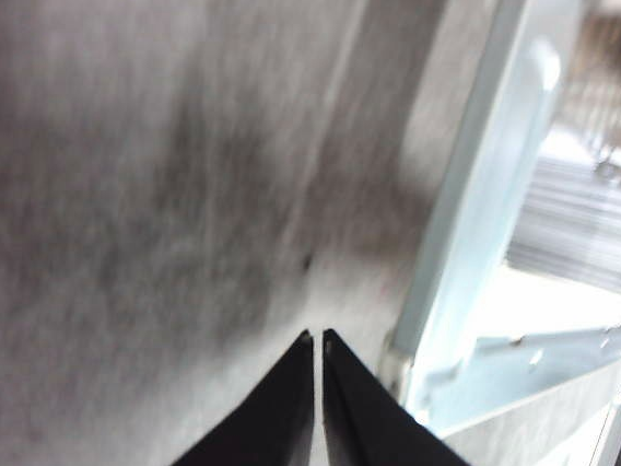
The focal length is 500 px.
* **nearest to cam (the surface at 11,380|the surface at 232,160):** the surface at 11,380
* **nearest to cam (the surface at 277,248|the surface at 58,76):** the surface at 58,76
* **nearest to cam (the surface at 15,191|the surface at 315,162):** the surface at 15,191
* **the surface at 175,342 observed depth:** 112 millimeters
